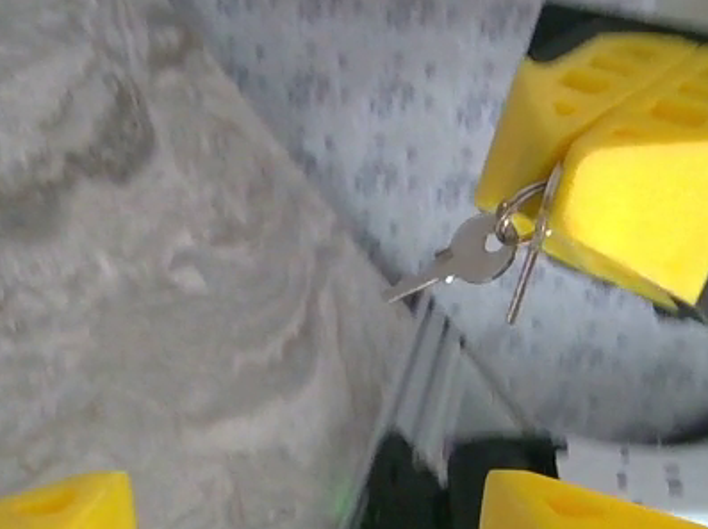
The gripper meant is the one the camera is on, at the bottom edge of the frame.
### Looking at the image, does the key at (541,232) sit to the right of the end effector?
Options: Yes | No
Yes

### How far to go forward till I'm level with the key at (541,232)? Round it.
3 cm

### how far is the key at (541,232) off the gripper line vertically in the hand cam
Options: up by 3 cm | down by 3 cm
up by 3 cm

